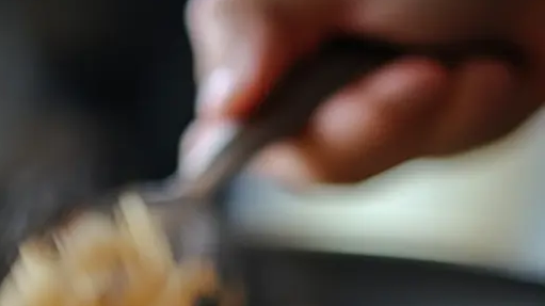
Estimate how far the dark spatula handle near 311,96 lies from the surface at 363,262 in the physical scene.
4.9 centimetres
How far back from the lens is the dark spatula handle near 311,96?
44.1 centimetres
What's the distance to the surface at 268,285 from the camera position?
47.2 centimetres
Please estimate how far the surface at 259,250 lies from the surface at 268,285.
0.9 centimetres
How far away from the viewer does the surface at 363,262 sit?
46.6 centimetres
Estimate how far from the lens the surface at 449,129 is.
46.0 centimetres
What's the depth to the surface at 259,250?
47.2 centimetres
